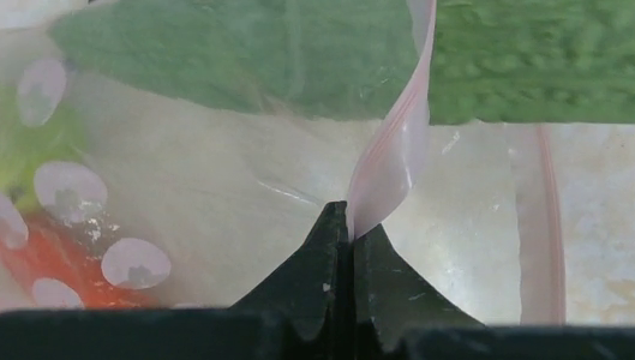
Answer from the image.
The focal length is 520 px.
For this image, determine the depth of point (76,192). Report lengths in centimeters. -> 31.7
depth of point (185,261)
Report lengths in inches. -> 12.8
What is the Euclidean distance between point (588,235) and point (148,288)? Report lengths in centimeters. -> 30.6
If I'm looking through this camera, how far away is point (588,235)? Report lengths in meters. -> 0.372
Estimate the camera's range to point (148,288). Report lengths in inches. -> 12.7
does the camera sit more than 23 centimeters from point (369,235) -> no
